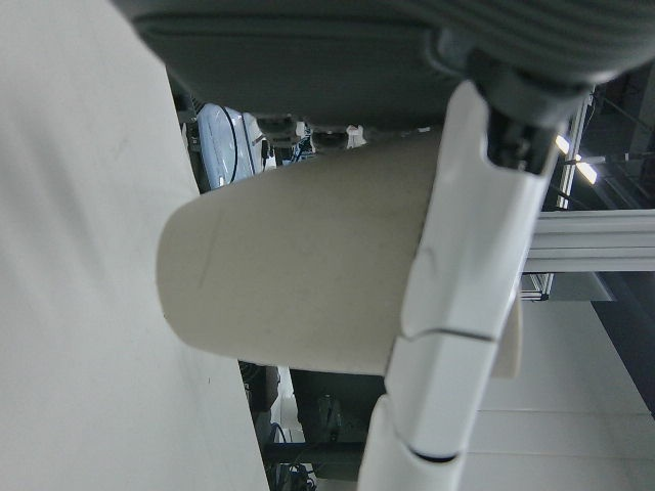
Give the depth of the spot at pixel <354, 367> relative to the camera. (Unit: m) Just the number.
0.121
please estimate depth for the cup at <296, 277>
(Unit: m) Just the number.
0.118
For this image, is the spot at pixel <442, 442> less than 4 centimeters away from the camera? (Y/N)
N.
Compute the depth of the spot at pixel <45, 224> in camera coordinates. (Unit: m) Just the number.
0.309
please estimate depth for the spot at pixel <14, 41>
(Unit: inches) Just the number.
11.3
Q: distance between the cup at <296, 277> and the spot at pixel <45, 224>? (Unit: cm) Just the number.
26.1
